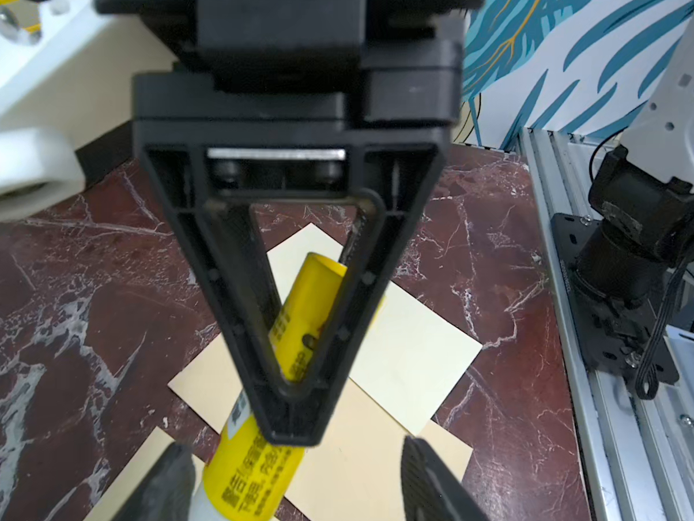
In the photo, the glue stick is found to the left of the gripper.
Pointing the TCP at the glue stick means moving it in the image down.
